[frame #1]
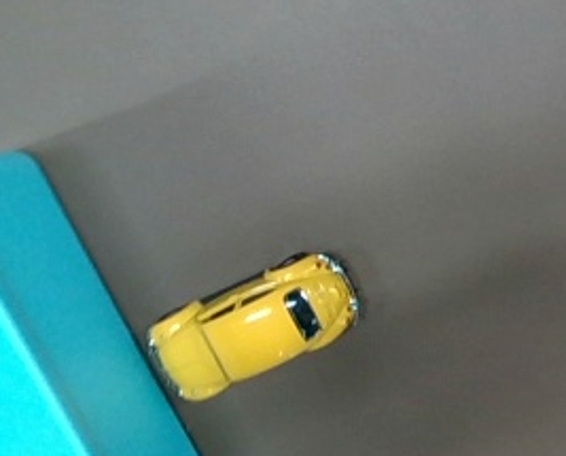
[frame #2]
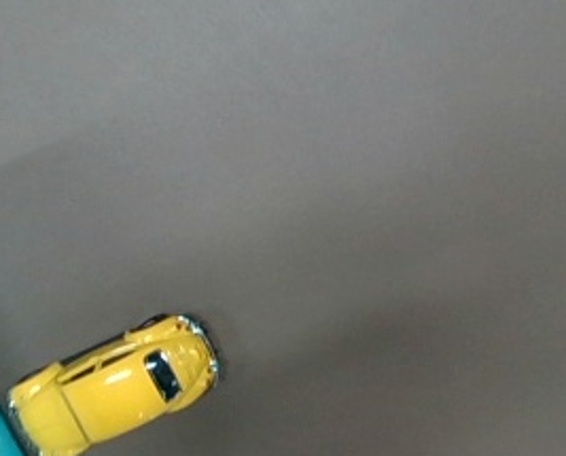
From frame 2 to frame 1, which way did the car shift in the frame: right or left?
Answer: Right.
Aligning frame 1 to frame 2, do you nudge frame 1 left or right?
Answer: Left.
